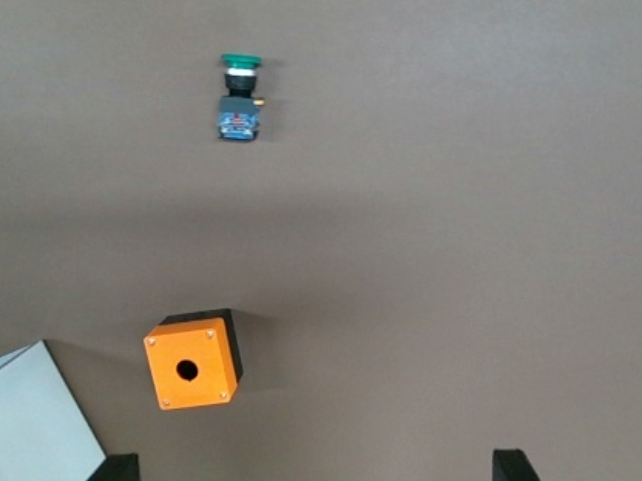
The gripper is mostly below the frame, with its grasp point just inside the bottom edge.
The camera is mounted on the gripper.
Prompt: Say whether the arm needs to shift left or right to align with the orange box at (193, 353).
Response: From what I can see, left.

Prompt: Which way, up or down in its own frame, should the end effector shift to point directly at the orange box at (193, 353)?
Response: It's down.

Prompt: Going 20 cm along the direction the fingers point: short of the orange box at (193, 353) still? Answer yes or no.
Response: Yes

